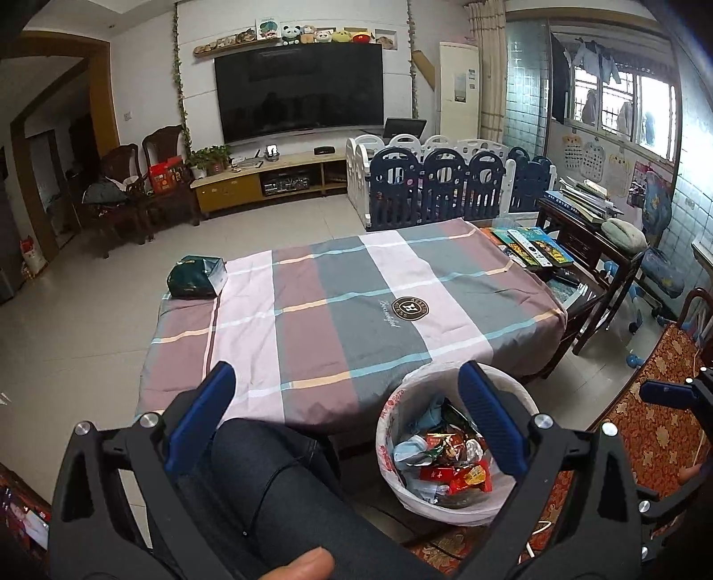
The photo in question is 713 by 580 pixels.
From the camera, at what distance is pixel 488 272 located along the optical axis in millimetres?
684

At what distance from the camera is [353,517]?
0.243m

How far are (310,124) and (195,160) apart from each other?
3.912 feet

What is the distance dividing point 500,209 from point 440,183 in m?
0.674

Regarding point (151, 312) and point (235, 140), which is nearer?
point (151, 312)

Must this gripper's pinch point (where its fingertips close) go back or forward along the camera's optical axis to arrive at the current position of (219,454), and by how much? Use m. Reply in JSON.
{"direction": "forward", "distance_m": 0.160}

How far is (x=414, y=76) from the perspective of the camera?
2.322 metres

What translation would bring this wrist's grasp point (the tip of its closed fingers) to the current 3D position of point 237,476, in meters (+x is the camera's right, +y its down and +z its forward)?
(-0.133, 0.202, 0.131)

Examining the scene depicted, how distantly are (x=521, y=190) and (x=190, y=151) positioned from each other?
3.179 m

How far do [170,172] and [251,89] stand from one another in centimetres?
111.5

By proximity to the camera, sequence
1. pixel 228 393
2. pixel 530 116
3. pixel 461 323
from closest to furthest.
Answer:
pixel 228 393 < pixel 461 323 < pixel 530 116

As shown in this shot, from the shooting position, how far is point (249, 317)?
23.56 inches

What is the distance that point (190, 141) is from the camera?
220.1cm

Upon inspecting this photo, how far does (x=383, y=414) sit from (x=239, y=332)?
349 millimetres

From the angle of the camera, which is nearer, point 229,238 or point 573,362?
point 573,362

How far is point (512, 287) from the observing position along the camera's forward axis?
0.622 meters

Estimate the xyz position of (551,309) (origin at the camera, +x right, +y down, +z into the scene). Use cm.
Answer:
(51.4, 5.8, 53.6)

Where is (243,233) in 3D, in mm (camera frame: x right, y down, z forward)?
(-821, -429, 2087)

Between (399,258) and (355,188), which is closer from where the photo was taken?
(399,258)

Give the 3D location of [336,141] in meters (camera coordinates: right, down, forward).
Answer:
(-0.092, -1.534, 2.609)

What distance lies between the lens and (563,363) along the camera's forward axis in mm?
904

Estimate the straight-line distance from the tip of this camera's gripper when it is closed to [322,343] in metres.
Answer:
0.410

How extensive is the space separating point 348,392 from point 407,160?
162.2 centimetres

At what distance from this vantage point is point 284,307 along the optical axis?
62.0 centimetres

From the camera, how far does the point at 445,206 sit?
1902 mm

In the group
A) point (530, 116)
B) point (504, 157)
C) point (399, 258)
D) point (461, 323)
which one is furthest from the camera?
point (504, 157)

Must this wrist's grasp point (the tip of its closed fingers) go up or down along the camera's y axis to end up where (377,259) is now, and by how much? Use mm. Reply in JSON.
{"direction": "up", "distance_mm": 111}
